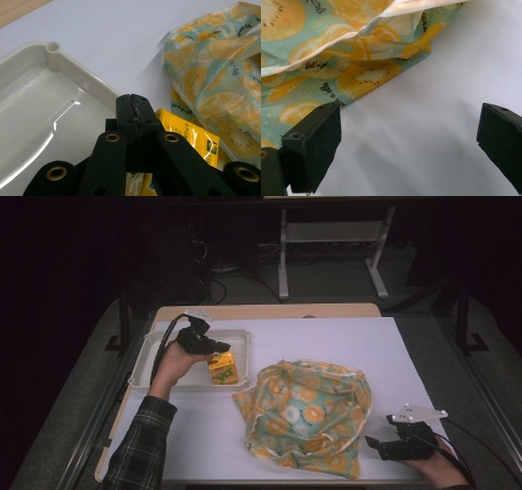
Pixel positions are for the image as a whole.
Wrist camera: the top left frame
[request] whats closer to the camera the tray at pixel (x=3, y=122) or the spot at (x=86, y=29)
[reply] the tray at pixel (x=3, y=122)
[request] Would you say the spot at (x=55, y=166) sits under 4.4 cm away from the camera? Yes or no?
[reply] no
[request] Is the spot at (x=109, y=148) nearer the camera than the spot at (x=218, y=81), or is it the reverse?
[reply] the spot at (x=109, y=148)
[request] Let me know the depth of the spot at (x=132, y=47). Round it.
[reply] 28 cm
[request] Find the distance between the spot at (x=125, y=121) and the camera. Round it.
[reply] 9 cm
